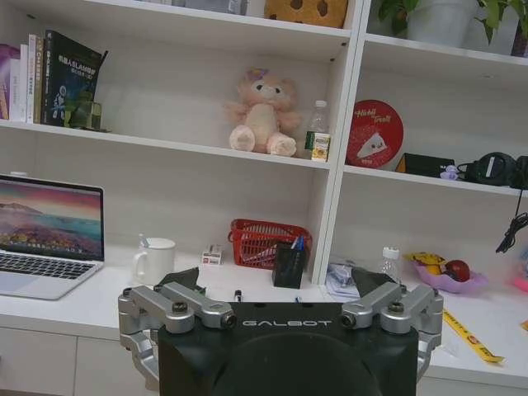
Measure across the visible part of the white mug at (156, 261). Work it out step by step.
Physical span: about 9.5 cm
Opposite edges: (133, 259), (173, 263)
Span in the image = sqrt((173 - 133)^2 + (263 - 259)^2) = 40 px
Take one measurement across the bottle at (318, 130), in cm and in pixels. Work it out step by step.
Physical span: about 5.9 cm
Opposite edges: (307, 128), (327, 132)
Span in the image = sqrt((327 - 307)^2 + (132 - 128)^2) = 20 px
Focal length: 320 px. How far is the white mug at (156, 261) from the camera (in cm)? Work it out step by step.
Distance from the camera = focal length * physical span / span in the image = 320 * 9.5 / 40 = 76.0 cm
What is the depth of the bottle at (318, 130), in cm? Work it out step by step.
Distance from the camera = focal length * physical span / span in the image = 320 * 5.9 / 20 = 94.4 cm
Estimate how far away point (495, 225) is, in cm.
116.2
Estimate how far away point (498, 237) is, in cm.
116.6
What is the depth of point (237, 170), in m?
1.122
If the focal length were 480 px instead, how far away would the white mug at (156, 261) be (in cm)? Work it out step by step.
Distance from the camera = focal length * physical span / span in the image = 480 * 9.5 / 40 = 114.0 cm
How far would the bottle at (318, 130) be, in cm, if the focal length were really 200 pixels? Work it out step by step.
Distance from the camera = focal length * physical span / span in the image = 200 * 5.9 / 20 = 59.0 cm
